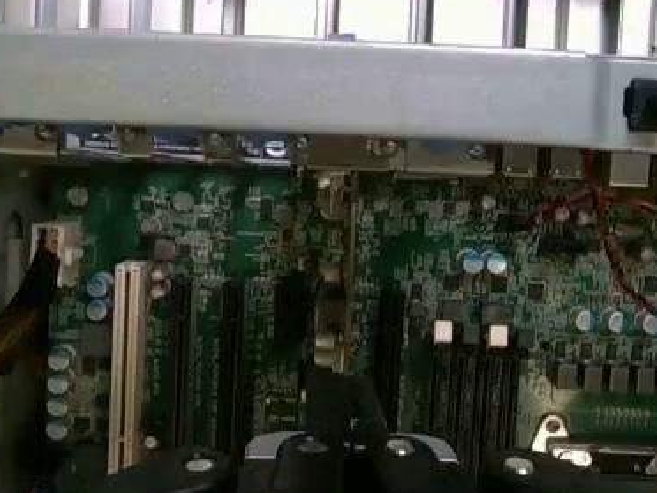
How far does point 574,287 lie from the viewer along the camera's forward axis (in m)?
0.281

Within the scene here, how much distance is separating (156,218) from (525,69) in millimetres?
182

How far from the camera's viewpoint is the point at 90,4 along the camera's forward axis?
278 millimetres

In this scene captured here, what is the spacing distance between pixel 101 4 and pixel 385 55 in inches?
7.94

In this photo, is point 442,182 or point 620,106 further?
point 442,182

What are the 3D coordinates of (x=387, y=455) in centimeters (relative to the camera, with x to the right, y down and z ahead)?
(1.0, 3.4, 11.6)

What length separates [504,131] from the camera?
12.2cm

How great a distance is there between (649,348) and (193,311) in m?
0.181

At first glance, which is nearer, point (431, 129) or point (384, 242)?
point (431, 129)

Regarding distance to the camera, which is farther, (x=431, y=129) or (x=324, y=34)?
(x=324, y=34)

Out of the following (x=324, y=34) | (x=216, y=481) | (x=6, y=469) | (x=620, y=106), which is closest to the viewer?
(x=216, y=481)

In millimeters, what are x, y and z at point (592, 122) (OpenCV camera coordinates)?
(46, -22, 124)

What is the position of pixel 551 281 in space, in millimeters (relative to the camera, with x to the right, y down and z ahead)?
(88, 14, 281)

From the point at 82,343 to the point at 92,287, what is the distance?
25 millimetres

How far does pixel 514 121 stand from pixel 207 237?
17.2cm

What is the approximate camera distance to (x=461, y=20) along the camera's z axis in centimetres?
29.0

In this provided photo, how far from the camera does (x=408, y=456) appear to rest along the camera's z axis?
0.115 metres

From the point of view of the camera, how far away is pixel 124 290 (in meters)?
0.261

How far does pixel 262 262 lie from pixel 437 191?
74 mm

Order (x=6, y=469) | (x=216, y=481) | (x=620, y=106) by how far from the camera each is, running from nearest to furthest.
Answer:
(x=216, y=481) → (x=620, y=106) → (x=6, y=469)

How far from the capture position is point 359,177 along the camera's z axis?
0.275 metres

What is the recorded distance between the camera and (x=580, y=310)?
0.279m

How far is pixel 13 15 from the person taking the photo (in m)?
0.276
